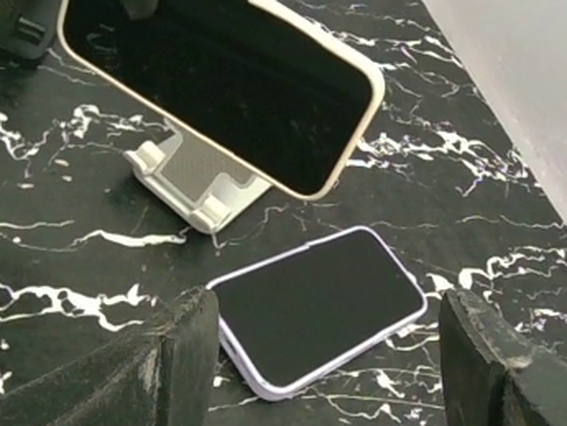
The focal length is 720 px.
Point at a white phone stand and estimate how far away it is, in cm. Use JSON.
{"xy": [189, 173], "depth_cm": 41.9}
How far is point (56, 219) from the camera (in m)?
0.38
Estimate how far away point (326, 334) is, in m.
0.41
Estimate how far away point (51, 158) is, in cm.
40.5
